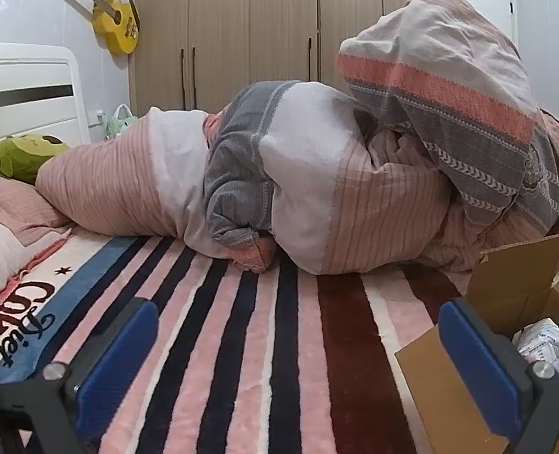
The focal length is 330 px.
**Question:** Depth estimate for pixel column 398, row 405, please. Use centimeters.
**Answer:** 29.5

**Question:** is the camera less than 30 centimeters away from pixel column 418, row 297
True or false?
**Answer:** False

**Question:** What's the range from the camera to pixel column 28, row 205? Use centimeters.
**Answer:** 64.9

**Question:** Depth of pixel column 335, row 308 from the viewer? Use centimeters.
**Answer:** 46.9

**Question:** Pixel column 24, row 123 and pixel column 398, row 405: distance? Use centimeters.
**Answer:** 135.7

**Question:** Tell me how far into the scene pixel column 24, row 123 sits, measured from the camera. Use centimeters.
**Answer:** 91.6

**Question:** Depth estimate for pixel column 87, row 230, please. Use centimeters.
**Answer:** 75.5

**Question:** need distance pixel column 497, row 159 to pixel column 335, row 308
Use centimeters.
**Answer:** 31.2

